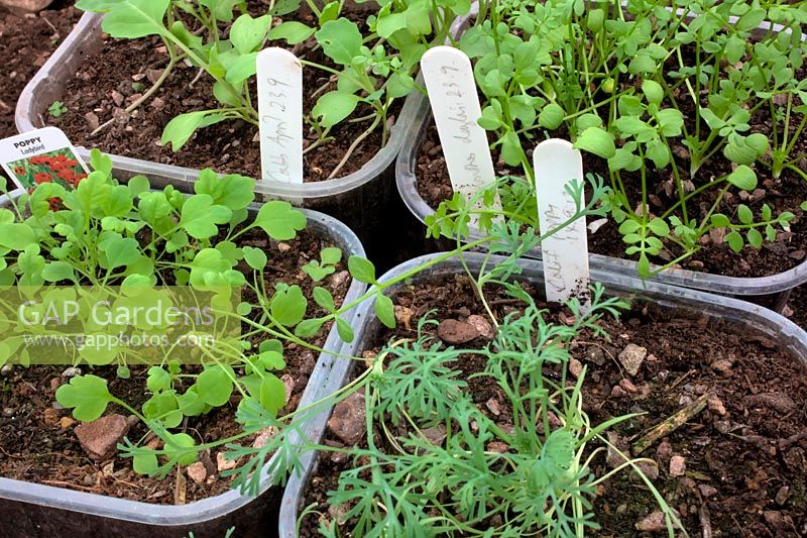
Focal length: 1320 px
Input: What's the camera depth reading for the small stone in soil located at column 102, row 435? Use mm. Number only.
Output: 443
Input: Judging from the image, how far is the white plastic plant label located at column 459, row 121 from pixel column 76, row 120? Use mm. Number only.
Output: 179
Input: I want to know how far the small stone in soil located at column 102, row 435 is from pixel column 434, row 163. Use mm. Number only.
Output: 163
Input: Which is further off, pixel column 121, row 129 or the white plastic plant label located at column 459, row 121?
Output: pixel column 121, row 129
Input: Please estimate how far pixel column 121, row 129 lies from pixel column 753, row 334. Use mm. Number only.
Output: 261
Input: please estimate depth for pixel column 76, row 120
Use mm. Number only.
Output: 542
